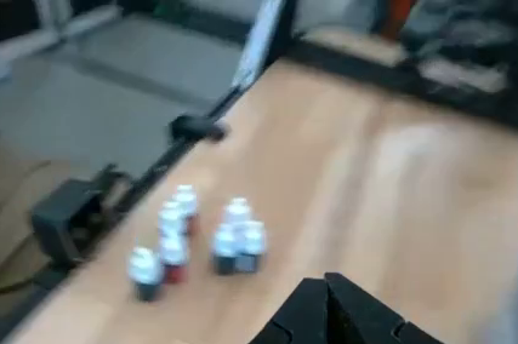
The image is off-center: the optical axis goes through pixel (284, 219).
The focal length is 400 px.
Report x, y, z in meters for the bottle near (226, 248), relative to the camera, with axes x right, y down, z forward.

-0.044, 0.021, 0.290

